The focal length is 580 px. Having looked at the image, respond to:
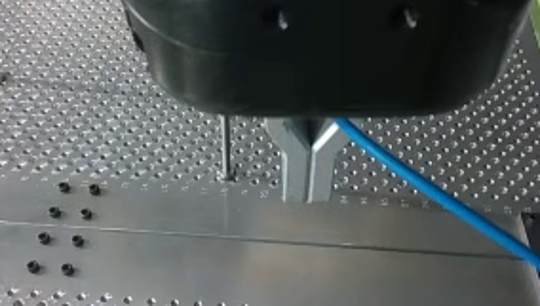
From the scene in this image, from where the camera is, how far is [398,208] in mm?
572

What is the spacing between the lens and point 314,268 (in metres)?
0.523

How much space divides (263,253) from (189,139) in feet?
0.534

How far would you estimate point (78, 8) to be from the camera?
30.64 inches

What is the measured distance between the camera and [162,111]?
0.653 m

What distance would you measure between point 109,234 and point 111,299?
0.067 m

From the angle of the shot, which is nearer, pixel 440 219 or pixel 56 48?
pixel 440 219

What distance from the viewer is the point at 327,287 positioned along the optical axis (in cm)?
51.1

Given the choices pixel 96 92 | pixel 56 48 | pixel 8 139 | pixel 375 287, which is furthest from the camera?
pixel 56 48

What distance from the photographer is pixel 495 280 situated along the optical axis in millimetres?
522

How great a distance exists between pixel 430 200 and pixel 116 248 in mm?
308

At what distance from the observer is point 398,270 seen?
20.64 inches

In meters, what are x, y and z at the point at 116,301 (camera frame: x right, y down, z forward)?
(-0.131, 0.127, 0.494)

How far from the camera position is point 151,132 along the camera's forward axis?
0.630 meters

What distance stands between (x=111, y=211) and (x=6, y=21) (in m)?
0.355

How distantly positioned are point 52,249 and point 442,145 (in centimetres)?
41.1

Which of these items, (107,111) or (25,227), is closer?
(25,227)

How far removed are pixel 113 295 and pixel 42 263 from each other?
7.4 cm

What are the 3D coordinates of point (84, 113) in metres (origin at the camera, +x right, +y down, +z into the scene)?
(-0.207, -0.045, 0.645)

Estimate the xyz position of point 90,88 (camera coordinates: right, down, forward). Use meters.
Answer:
(-0.210, -0.075, 0.673)

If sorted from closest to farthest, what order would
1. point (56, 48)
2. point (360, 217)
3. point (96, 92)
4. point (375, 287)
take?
point (375, 287), point (360, 217), point (96, 92), point (56, 48)

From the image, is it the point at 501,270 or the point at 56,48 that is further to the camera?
the point at 56,48

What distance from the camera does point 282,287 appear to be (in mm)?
510
